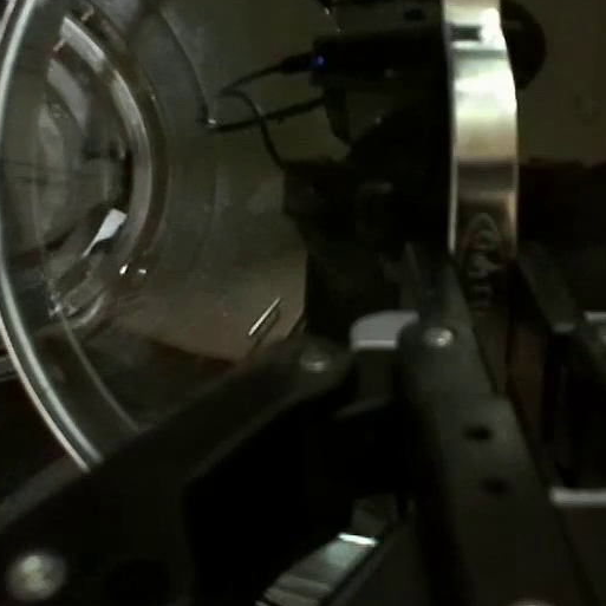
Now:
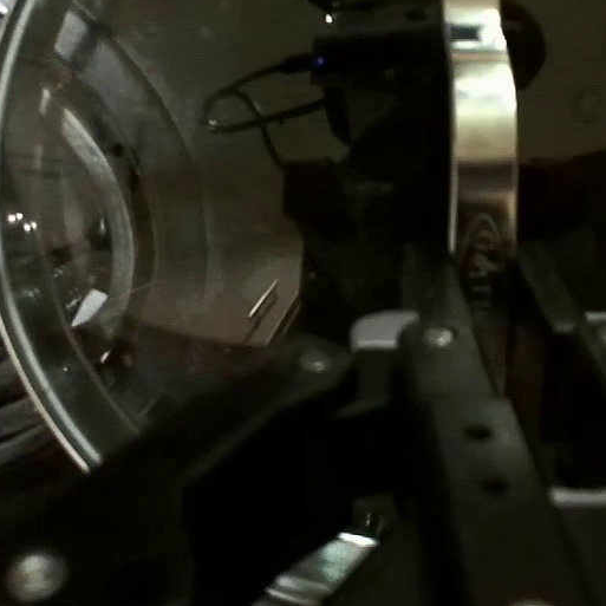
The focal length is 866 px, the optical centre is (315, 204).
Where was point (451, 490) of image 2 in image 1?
on the gripper
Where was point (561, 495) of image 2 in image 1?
on the gripper
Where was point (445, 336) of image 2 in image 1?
on the gripper
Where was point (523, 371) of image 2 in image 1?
on the gripper
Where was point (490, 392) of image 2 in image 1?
on the gripper
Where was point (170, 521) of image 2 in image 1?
on the gripper
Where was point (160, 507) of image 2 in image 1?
on the gripper
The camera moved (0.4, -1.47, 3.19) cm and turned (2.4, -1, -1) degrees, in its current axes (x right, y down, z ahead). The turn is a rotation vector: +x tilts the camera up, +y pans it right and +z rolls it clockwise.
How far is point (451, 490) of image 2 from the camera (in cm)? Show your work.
In image 1: it moves with the camera, so can't triangulate
Estimated depth ≈ 8.8 cm
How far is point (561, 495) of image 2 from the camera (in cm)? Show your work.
In image 1: it moves with the camera, so can't triangulate
Estimated depth ≈ 9.7 cm
